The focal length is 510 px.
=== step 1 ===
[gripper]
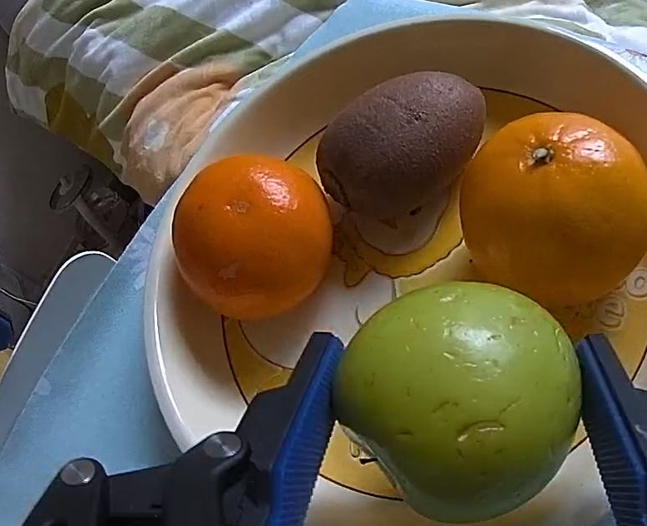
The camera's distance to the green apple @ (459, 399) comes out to nine centimetres.
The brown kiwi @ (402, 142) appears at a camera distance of sixteen centimetres.
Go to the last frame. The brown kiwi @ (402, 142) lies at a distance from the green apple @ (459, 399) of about ten centimetres.
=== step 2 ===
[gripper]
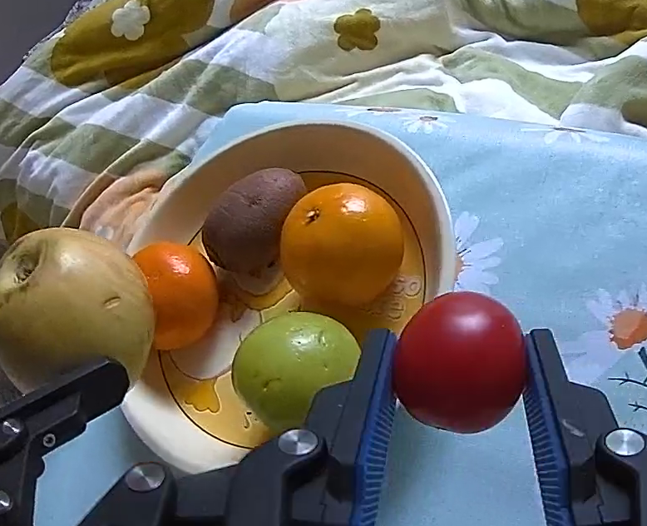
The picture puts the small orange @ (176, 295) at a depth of twenty-five centimetres.
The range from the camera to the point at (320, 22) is sixty-six centimetres.
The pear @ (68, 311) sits sixteen centimetres from the camera.
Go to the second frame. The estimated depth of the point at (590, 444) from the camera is seven centimetres.
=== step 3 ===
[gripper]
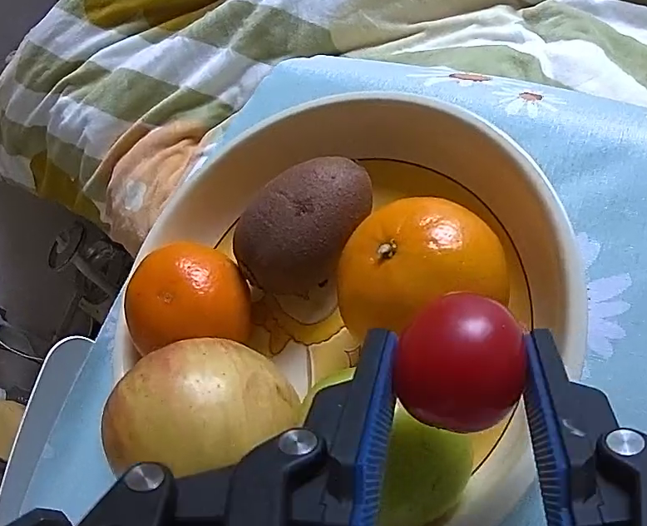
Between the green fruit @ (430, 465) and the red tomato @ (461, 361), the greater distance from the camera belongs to the green fruit.
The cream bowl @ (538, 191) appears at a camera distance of sixteen centimetres.
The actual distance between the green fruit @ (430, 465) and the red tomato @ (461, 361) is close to five centimetres.
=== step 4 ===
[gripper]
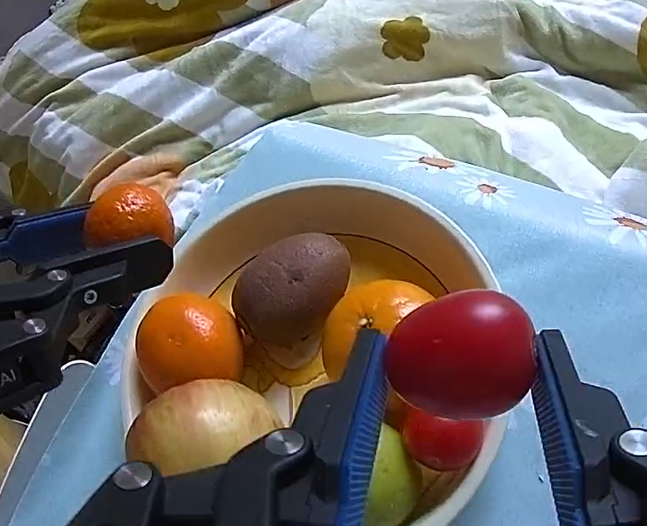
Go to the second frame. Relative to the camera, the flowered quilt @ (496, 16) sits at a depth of fifty-seven centimetres.
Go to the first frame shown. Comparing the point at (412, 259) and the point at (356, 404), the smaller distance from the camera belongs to the point at (356, 404).
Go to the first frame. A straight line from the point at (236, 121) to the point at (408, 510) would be sixteen centimetres long.
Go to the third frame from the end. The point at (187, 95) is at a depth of seventy-two centimetres.
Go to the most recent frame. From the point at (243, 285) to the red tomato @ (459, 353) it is sixteen centimetres.
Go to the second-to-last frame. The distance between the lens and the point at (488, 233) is sixteen centimetres.
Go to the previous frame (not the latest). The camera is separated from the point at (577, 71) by thirty-eight centimetres.
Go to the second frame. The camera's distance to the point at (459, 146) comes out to twenty-eight centimetres.
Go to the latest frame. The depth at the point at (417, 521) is eighteen centimetres.
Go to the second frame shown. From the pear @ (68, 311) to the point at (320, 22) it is sixty-two centimetres.
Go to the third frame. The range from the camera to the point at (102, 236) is one hundred nineteen centimetres.
